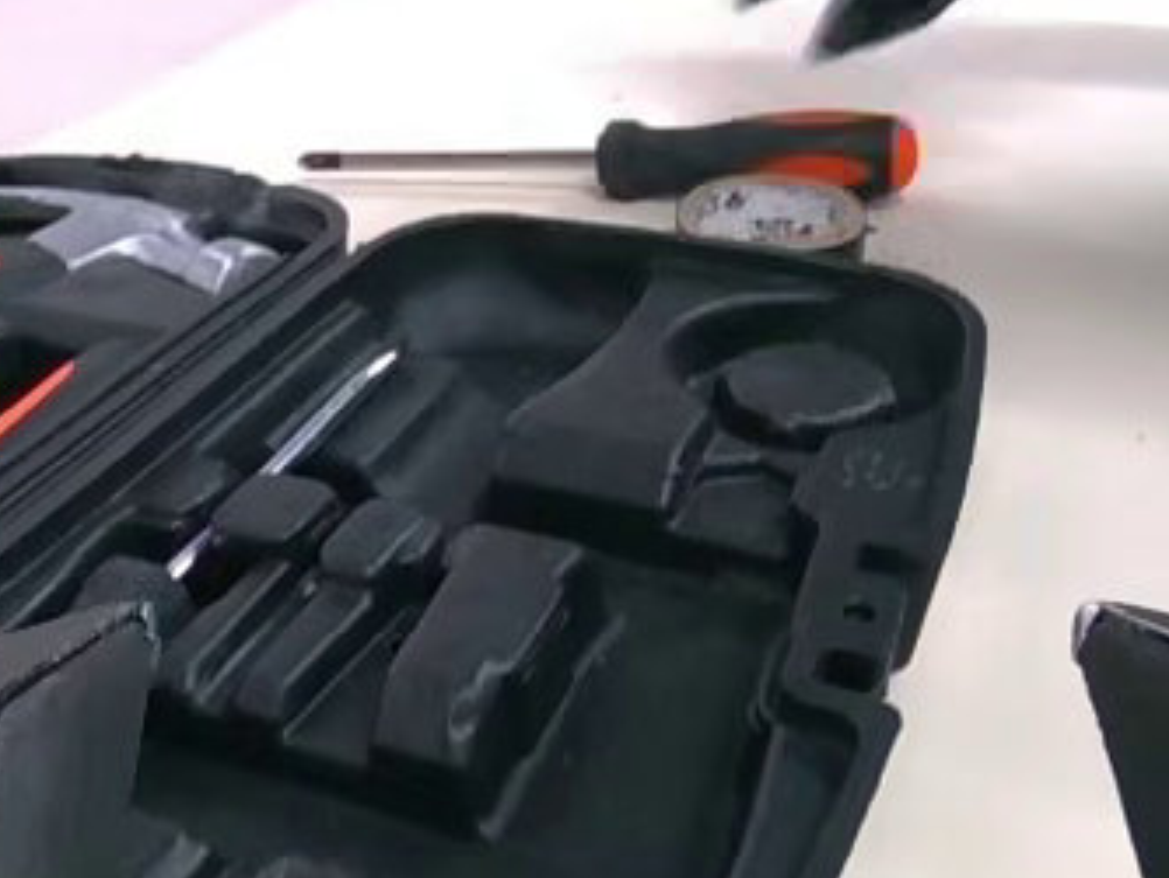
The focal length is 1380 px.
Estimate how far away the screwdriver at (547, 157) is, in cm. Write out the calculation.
Actual span: about 18.0 cm
Opposite edges: (302, 157), (918, 157)
Apparent span = 918 - 302 = 616 px
Distance = focal length * actual span / apparent span = 1380 * 18.0 / 616 = 40.3 cm
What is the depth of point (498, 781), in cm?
20.0
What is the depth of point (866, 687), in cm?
18.9
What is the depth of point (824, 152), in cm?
37.7
